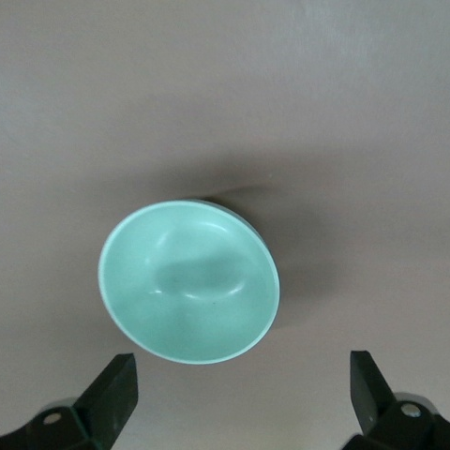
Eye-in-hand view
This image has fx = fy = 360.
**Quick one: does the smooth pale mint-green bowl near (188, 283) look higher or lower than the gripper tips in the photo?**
The smooth pale mint-green bowl near (188, 283) is higher in the photo.

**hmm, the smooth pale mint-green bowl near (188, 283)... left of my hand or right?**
Easy: left.

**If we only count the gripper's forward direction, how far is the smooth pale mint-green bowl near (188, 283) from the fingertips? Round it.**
About 16 cm.

